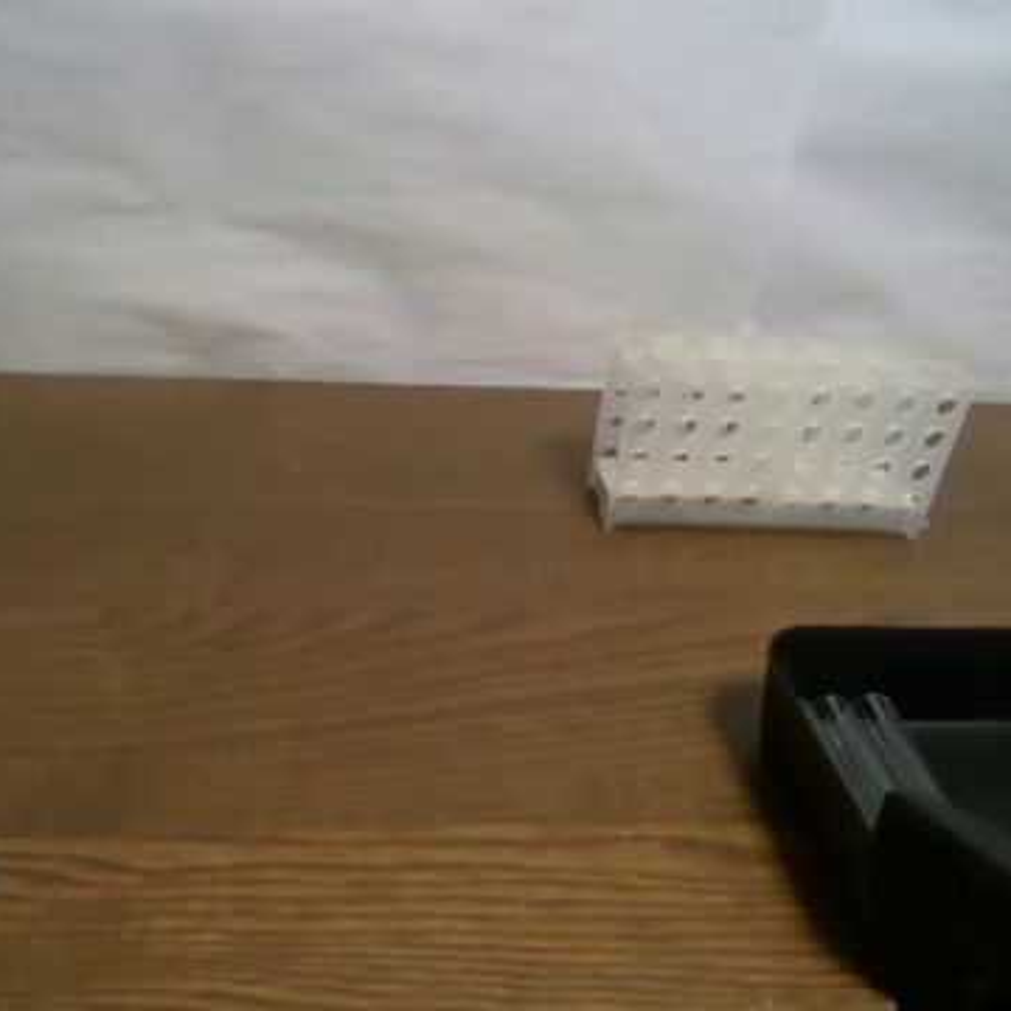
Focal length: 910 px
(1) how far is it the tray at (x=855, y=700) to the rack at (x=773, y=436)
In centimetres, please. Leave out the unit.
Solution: 15.9
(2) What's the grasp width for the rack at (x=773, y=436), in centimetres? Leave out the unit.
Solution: 10.0
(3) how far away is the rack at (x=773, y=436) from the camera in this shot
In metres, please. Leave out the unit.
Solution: 0.469
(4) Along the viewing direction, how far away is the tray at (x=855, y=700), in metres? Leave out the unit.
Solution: 0.359
